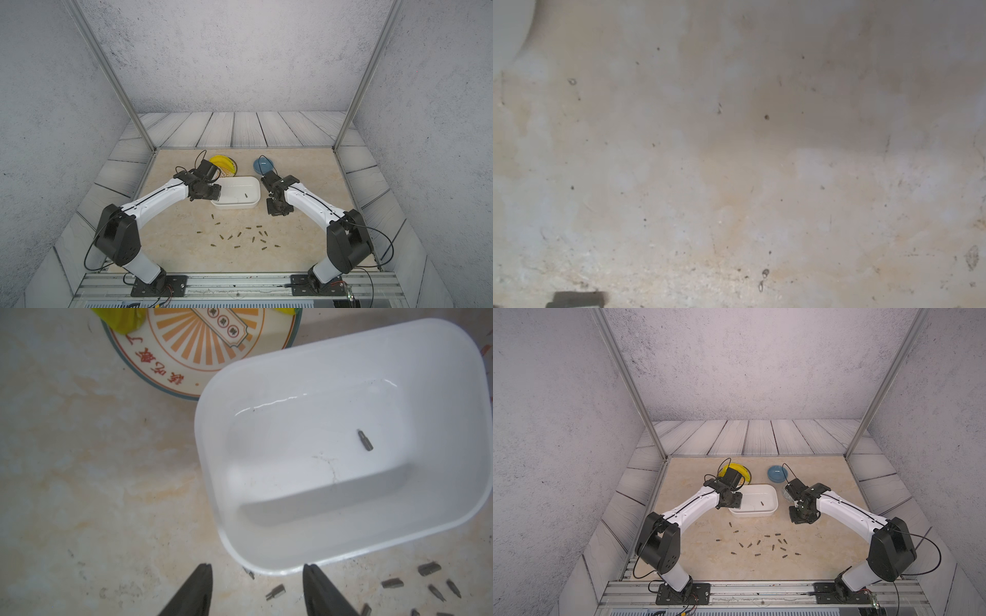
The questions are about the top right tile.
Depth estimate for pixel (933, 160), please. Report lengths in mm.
About 165 millimetres.
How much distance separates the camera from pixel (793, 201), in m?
Around 0.169 metres.
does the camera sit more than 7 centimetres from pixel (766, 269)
yes
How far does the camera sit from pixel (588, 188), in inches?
6.6 inches from the camera.
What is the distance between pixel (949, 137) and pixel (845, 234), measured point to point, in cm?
About 6.2 centimetres.
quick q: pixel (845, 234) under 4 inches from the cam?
no
